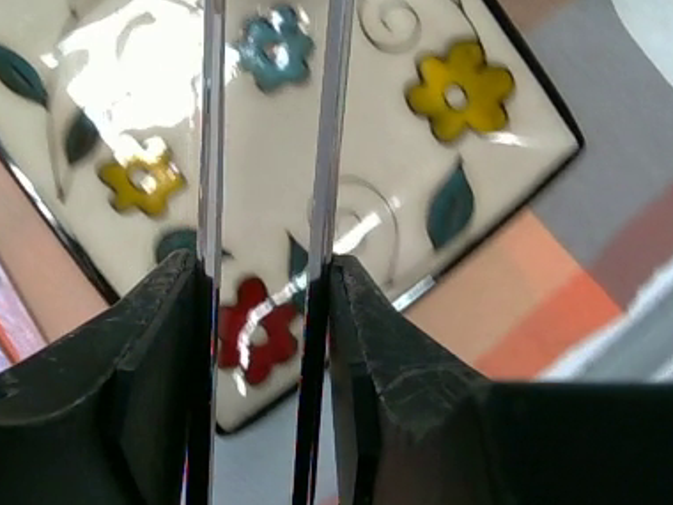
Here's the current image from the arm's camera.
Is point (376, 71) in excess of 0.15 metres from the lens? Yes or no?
Yes

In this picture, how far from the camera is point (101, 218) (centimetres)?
Point (101, 218) sits about 27.9 centimetres away.

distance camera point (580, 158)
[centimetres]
34.0 centimetres from the camera.

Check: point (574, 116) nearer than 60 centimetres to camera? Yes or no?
Yes

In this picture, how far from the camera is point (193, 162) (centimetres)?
It's 29.2 centimetres away.

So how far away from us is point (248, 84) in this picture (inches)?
Its depth is about 11.7 inches.

